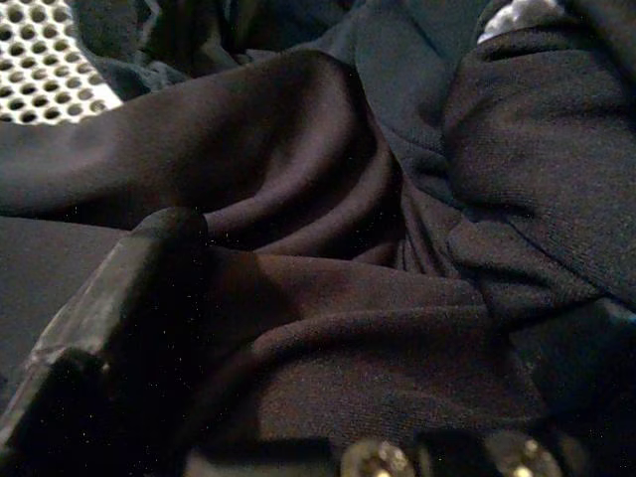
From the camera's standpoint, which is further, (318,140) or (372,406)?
(318,140)

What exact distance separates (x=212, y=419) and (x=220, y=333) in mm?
19

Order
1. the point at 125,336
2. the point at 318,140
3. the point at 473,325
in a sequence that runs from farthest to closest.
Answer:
1. the point at 318,140
2. the point at 473,325
3. the point at 125,336

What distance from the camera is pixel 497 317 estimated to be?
83mm

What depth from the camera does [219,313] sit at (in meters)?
0.09

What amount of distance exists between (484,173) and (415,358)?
0.04 metres

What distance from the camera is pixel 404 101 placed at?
124mm

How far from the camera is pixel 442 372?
0.08 meters

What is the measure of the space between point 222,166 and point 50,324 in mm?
58

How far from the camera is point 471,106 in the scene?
0.10 m

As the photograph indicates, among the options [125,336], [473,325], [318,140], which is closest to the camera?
[125,336]

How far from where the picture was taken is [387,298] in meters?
0.09

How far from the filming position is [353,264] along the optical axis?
0.09 meters

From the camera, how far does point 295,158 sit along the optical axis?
0.11 meters

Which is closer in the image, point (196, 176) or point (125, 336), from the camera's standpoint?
point (125, 336)

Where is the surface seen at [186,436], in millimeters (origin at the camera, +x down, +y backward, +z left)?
(35, -68, 23)

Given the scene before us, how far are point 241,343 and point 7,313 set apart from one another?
4.8 centimetres

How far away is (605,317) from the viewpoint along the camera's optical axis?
6.8 cm

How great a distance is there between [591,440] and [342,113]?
0.10m

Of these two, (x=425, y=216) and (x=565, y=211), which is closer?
(x=565, y=211)

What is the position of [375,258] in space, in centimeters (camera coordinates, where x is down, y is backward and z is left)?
(0.7, -10.8, -1.5)

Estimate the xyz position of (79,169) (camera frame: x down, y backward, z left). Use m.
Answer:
(-0.015, -0.096, 0.058)

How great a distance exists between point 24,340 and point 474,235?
0.321 feet
